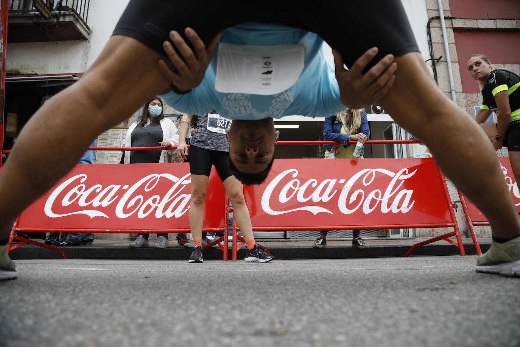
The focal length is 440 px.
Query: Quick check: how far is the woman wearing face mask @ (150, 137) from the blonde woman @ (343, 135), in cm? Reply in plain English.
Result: In the real scene, the woman wearing face mask @ (150, 137) and the blonde woman @ (343, 135) are separated by 201 centimetres, point to point.
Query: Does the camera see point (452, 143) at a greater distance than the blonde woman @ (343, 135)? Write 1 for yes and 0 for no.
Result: 0
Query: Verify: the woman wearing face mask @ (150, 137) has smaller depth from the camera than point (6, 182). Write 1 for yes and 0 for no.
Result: 0
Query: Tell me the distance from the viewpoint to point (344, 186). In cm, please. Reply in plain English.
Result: In camera coordinates, point (344, 186) has a depth of 428 centimetres.
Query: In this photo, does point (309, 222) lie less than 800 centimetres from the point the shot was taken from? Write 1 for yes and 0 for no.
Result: 1
